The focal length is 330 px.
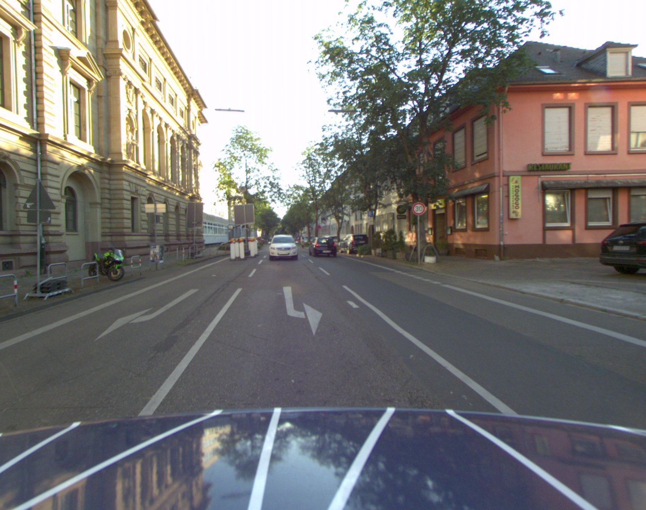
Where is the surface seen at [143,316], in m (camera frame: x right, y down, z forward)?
(-3.99, 1.34, 6.93)

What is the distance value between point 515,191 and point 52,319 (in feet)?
61.2

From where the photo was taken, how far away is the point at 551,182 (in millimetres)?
17418

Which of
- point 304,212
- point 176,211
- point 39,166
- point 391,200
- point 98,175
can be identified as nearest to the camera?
point 39,166

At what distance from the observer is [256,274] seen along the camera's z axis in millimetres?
14635

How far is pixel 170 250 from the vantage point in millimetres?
25355

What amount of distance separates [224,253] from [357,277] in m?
21.1

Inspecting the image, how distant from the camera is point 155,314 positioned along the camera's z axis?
7.01 meters

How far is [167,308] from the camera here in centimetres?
775

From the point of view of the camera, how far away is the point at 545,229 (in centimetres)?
1758

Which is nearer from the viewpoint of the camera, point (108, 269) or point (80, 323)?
point (80, 323)

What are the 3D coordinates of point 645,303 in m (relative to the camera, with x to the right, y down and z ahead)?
(6.92, 1.02, 8.47)

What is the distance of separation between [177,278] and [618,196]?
20.9 m

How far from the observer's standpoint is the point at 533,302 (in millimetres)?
8913

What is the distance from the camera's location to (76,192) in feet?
50.2

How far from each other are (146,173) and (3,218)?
9420 millimetres

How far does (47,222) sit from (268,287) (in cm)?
634

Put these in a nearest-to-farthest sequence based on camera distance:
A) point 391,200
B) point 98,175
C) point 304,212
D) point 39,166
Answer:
point 39,166
point 98,175
point 391,200
point 304,212

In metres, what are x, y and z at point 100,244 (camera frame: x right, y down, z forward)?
(-12.08, -0.56, 16.56)

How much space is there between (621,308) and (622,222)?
1309cm

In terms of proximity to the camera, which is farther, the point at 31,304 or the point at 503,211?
the point at 503,211

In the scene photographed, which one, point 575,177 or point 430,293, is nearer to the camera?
point 430,293

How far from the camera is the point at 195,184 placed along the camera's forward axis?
33.5m
